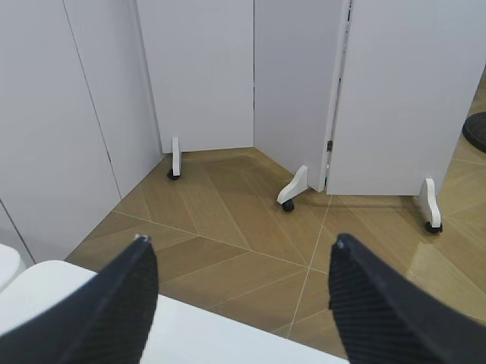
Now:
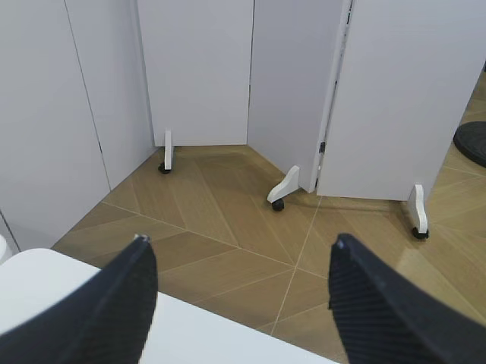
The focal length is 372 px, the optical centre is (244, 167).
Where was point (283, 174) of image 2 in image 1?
[292, 175]
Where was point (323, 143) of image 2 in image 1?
[330, 142]
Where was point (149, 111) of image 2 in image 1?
[156, 118]
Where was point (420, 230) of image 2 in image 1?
[433, 225]
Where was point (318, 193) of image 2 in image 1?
[328, 192]
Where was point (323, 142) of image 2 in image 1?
[330, 141]
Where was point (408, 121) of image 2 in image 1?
[415, 115]
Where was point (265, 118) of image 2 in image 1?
[271, 120]
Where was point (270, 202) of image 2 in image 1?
[280, 203]
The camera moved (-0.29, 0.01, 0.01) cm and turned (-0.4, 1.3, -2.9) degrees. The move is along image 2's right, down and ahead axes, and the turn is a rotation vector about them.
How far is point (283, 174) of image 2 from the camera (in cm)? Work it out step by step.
In image 1: (292, 175)
Lens distortion: small
Corrected for the turn = (292, 175) rotated by (0.4, -1.3, 2.9) degrees = (283, 175)
Disparity in y = 175 - 174 = 1 px, too small to triangulate
Depth by eye ~ 155.8 cm
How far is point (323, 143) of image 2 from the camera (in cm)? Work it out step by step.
In image 1: (330, 142)
Lens distortion: small
Corrected for the turn = (330, 142) rotated by (0.4, -1.3, 2.9) degrees = (322, 144)
Disparity in x = 322 - 323 = -1 px, too small to triangulate
Depth by eye ~ 127.6 cm
